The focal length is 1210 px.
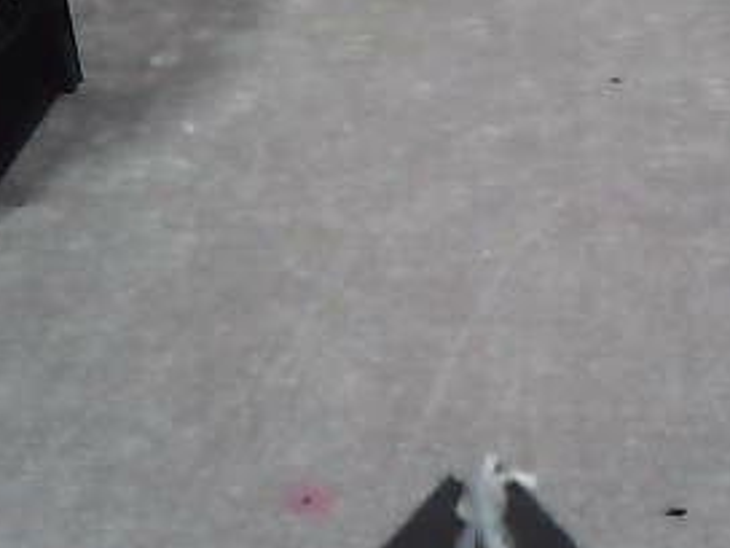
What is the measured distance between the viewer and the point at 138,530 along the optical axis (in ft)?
0.953

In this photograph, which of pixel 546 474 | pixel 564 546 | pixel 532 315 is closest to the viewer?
pixel 564 546

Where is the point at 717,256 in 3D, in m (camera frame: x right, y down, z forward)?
(0.111, -0.005, 0.372)

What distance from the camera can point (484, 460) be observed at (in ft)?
0.983

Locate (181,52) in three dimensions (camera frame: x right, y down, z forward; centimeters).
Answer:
(-7.6, -9.2, 51.4)

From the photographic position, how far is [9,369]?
1.123 ft

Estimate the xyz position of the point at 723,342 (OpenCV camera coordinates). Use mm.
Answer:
(102, 20, 336)

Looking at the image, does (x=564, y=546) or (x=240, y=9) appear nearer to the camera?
(x=564, y=546)

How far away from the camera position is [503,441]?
0.308 m

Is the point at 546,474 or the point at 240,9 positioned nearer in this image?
the point at 546,474

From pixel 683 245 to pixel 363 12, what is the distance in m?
0.224

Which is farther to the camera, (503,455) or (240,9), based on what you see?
(240,9)

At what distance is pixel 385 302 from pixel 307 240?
1.70 inches

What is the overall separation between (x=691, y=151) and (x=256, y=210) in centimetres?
15.7

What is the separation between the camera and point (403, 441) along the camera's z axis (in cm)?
31.1

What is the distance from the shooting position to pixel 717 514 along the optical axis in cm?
28.3

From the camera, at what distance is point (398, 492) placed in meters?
0.295

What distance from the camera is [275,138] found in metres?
0.449

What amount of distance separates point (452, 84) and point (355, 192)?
3.54 inches

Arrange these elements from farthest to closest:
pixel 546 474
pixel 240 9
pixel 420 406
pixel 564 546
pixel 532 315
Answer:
pixel 240 9 → pixel 532 315 → pixel 420 406 → pixel 546 474 → pixel 564 546

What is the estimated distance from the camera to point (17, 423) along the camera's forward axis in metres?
0.324

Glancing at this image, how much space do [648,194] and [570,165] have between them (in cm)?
3.2

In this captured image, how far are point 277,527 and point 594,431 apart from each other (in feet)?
0.277
